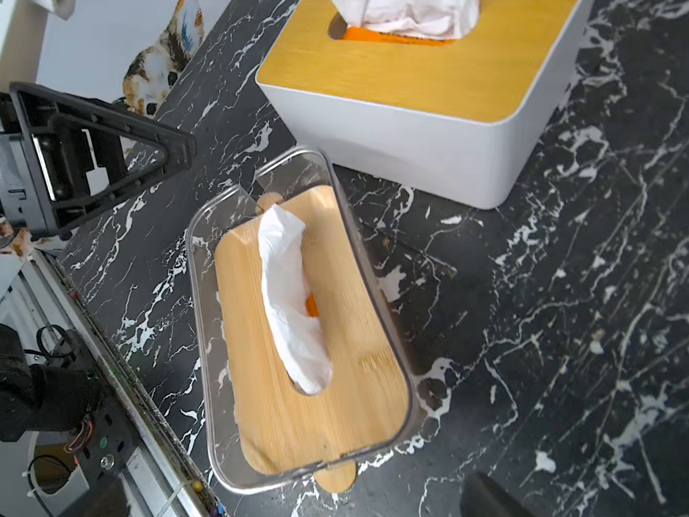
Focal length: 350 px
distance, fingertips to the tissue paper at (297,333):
10.7cm.
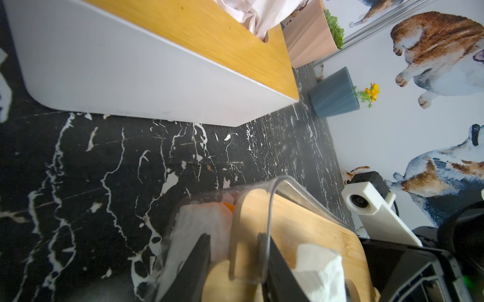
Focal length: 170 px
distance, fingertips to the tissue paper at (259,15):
17.9cm.
